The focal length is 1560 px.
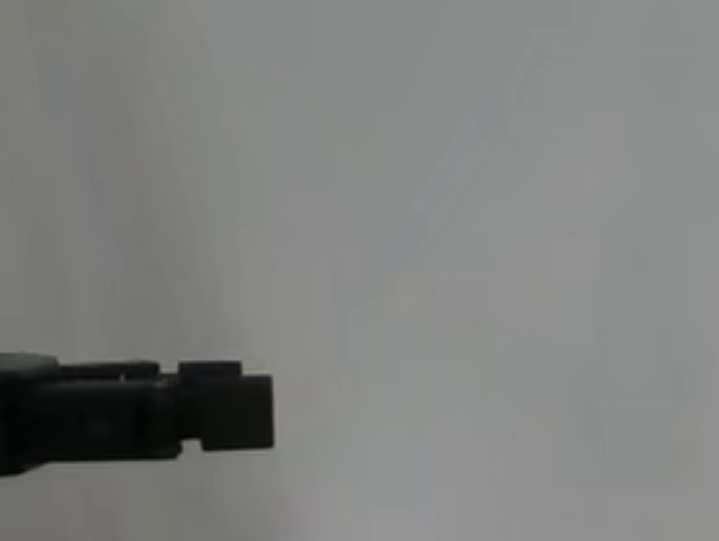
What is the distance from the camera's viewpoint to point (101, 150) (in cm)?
96.8

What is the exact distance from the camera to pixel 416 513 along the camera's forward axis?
74.4 cm

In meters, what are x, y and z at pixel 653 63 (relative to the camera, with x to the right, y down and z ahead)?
(0.110, -0.078, 0.593)

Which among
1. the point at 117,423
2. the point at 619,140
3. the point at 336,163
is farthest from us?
the point at 336,163

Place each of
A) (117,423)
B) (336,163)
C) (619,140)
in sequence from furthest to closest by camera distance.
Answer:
(336,163) > (619,140) > (117,423)

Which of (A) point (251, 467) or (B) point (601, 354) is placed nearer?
(B) point (601, 354)

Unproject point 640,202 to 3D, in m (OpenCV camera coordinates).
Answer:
(0.109, -0.026, 0.604)

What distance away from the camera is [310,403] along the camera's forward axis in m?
0.810

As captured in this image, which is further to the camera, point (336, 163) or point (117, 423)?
point (336, 163)

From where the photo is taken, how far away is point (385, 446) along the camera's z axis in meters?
0.760

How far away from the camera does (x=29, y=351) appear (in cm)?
108.2

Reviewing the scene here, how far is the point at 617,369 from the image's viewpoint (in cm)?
62.3

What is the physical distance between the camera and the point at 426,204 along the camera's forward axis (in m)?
0.715

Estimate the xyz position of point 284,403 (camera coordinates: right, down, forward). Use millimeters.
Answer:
(-40, 71, 831)

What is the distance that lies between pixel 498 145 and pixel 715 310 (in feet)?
0.447

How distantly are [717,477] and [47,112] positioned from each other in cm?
58.0

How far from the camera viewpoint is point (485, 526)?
2.305 ft

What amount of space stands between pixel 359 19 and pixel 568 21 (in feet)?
0.466

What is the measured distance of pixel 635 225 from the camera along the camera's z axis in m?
0.608

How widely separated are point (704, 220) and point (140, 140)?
436 millimetres

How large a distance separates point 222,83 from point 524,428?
281 millimetres

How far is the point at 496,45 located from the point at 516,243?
8.3cm

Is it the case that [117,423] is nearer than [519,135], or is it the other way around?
[117,423]
